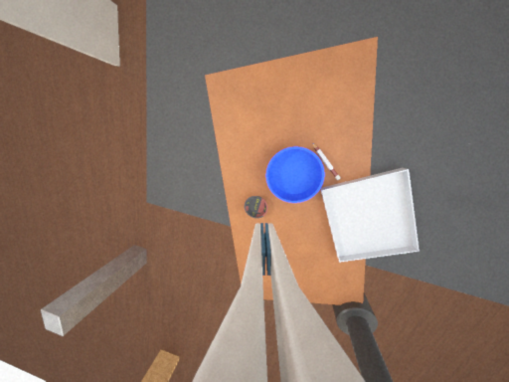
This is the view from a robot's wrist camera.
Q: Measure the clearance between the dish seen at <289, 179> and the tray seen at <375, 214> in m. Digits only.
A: 0.010
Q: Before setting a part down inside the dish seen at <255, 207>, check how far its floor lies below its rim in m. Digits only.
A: 0.010
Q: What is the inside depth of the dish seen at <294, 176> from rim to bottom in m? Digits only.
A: 0.025
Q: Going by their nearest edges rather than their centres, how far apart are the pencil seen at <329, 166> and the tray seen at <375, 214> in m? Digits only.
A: 0.009
